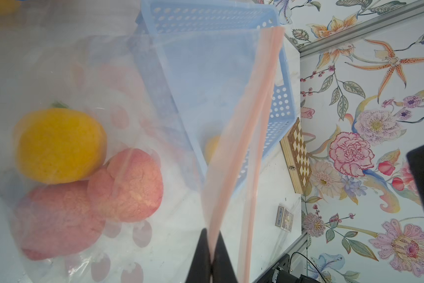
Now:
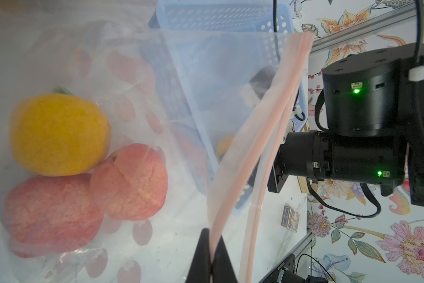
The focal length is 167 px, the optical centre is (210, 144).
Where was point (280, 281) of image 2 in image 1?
[274, 281]
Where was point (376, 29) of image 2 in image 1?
[363, 34]
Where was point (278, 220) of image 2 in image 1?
[272, 220]
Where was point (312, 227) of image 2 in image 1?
[307, 227]
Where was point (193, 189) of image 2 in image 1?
[185, 190]
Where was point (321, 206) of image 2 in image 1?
[316, 206]
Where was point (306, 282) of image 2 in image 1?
[299, 281]
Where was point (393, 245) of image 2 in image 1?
[385, 243]
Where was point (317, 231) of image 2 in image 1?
[312, 231]
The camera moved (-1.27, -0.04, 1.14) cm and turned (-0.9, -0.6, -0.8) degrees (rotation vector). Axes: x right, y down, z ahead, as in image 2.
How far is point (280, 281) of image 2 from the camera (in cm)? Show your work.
In image 1: (274, 281)
Lens distortion: small, but non-square pixels can throw off triangulation
Depth: about 47.3 cm
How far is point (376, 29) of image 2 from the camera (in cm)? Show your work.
In image 1: (363, 34)
Lens distortion: small, but non-square pixels can throw off triangulation
Depth: about 58.2 cm
